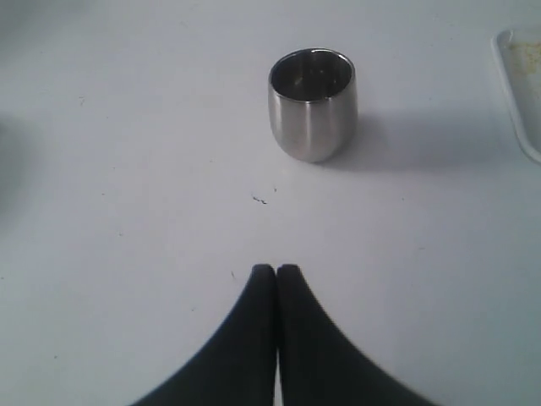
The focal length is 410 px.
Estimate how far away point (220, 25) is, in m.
0.54
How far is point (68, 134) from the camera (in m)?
0.44
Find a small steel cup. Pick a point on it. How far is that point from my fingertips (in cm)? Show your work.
Where the fingertips would meet: at (274, 295), depth: about 12.0 cm
Small steel cup: at (313, 88), depth: about 37.0 cm
Forward = object depth - fingertip depth = 37.0 - 12.0 = 25.0 cm
Right of the fingertips: about 3.8 cm
Down from the fingertips: about -11.7 cm
Straight-line distance = sqrt(forward^2 + right^2 + down^2) = sqrt(25.0^2 + 3.8^2 + (-11.7)^2) = 27.9 cm
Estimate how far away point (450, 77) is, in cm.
41.9
